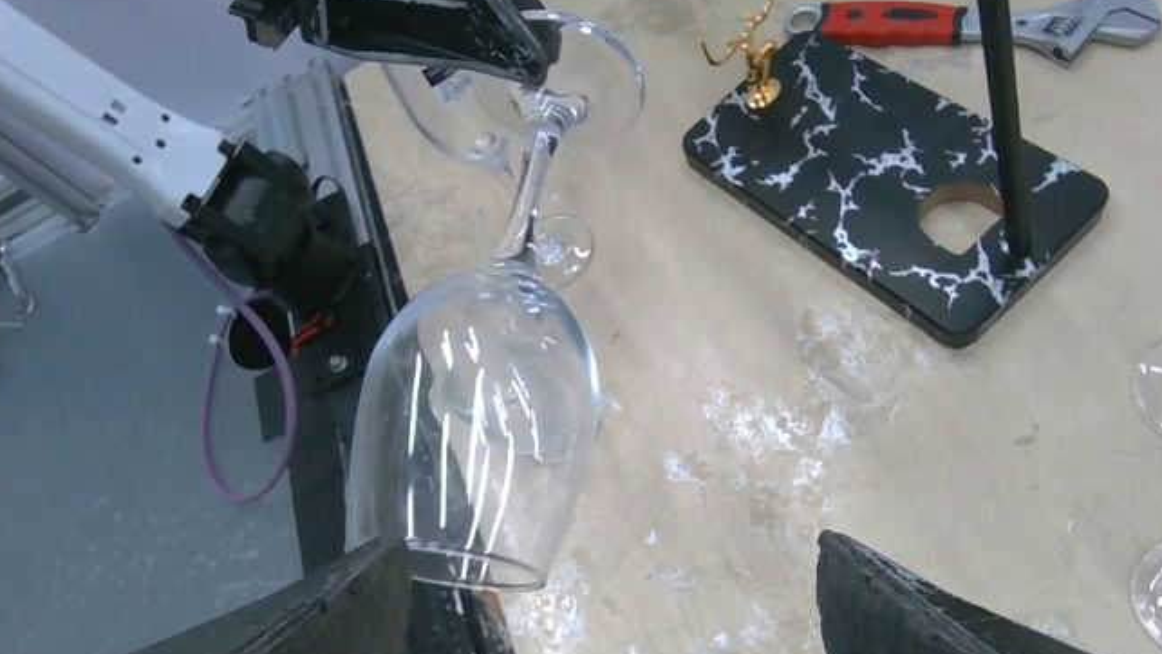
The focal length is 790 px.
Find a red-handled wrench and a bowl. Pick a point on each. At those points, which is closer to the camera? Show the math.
Red-handled wrench: pixel (960, 18), depth ~ 56.6 cm
Bowl: pixel (472, 425), depth ~ 23.8 cm
Compare the depths: 23.8 < 56.6
Closer to the camera: bowl
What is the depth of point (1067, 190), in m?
0.48
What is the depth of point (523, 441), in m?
0.24
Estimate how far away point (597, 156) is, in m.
0.64
